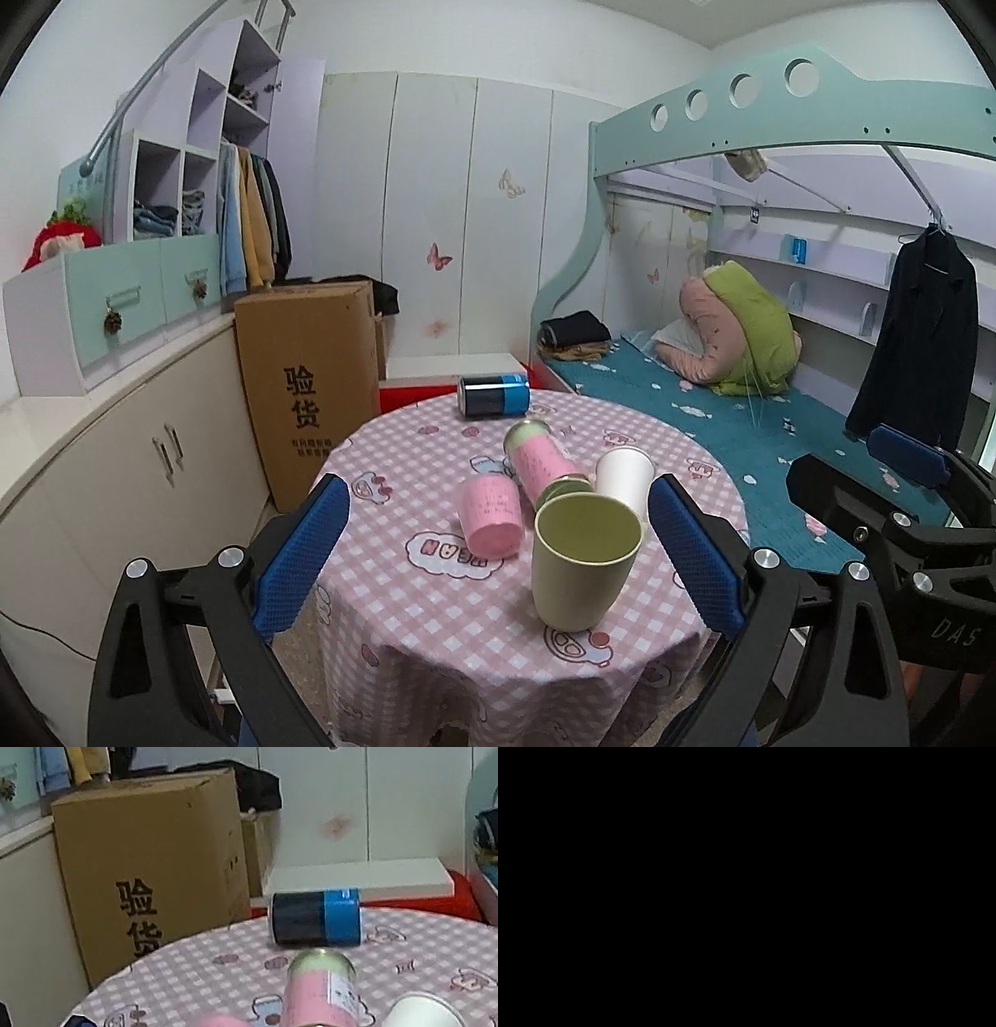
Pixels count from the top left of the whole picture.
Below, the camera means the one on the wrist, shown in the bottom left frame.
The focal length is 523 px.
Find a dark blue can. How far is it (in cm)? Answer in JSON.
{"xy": [314, 915], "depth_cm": 62.8}
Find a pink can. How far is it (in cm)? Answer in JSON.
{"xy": [323, 1016], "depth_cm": 39.0}
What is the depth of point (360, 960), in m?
0.61
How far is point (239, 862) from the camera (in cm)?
152.5
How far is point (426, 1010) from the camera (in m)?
0.38
